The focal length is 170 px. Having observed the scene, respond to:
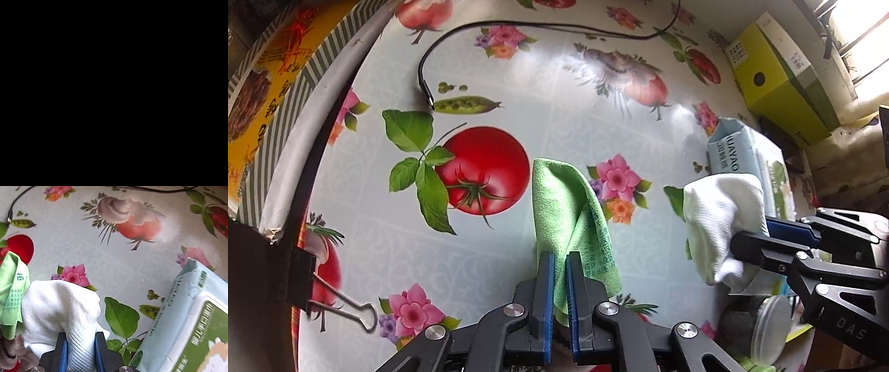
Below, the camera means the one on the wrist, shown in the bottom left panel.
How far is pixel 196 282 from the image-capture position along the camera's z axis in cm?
14.9

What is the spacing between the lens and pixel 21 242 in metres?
0.230

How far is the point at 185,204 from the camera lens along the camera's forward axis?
0.255m

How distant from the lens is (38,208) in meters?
0.252

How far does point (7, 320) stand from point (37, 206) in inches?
7.77

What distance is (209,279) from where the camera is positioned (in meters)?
0.150

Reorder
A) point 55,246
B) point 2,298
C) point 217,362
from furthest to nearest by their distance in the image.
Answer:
point 55,246
point 2,298
point 217,362

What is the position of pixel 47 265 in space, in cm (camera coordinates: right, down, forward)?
(-8.8, -2.0, 21.8)

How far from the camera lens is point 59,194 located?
0.854 feet

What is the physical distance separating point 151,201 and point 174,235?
0.069 m

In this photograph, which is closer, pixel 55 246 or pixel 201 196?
pixel 55 246

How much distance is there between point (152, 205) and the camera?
0.822 ft

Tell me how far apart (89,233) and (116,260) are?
0.056 m

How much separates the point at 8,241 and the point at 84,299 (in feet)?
0.677

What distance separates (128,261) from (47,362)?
163mm

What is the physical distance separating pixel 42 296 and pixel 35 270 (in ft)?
0.376

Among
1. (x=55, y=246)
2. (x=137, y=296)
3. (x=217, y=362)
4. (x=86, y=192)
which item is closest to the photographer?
(x=217, y=362)

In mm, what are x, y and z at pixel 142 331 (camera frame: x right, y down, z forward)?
(34, 59, 191)

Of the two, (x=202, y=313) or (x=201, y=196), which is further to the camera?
(x=201, y=196)

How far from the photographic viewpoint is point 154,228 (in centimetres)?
23.6

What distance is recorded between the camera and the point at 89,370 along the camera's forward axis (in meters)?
0.098

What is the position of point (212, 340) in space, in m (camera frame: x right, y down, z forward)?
(0.088, 0.049, 0.125)

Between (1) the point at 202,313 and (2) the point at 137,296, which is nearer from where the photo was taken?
(1) the point at 202,313
